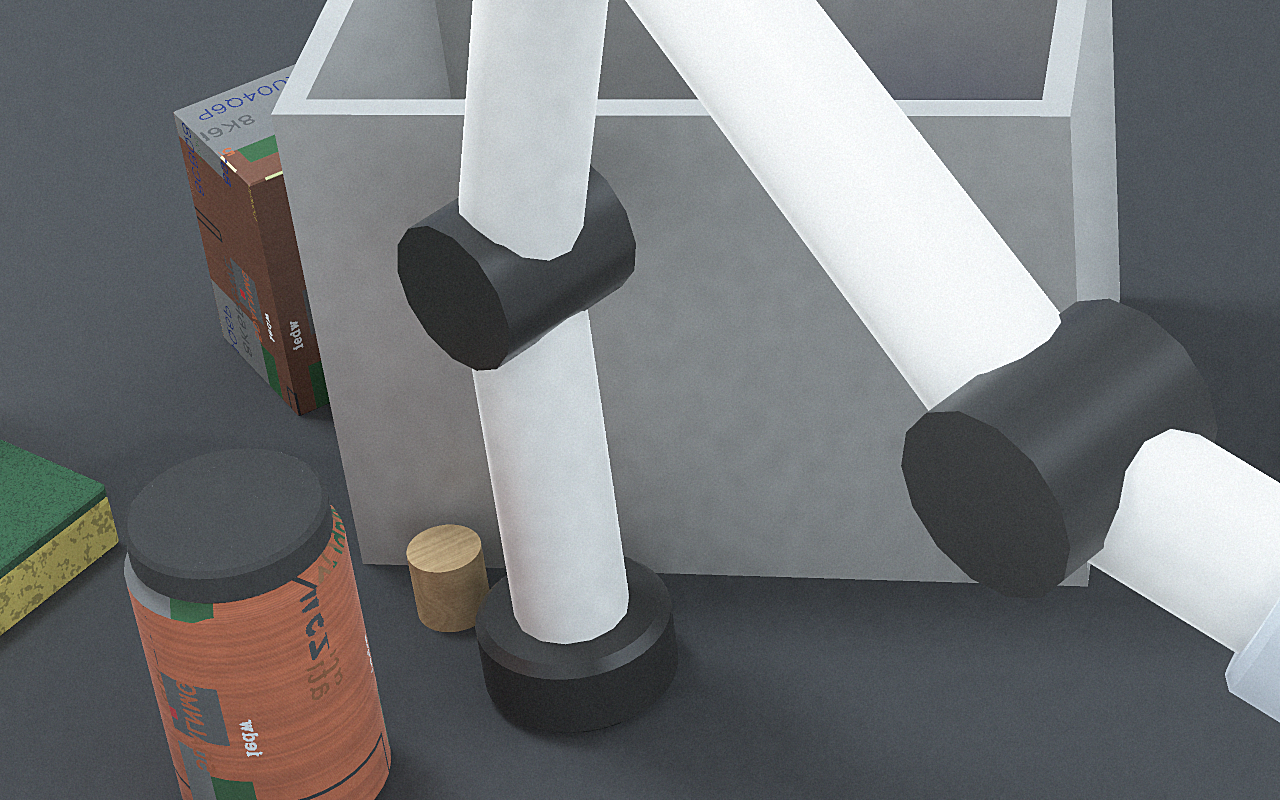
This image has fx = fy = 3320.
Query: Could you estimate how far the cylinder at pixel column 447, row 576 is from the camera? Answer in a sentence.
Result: From the look of it, the cylinder at pixel column 447, row 576 is 1.32m from the camera.
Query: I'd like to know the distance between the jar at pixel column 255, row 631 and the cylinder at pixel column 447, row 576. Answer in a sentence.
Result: As the crow flies, the jar at pixel column 255, row 631 to the cylinder at pixel column 447, row 576 is 0.15m.
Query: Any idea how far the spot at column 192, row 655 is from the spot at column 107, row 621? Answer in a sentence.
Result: As the crow flies, the spot at column 192, row 655 to the spot at column 107, row 621 is 0.19m.
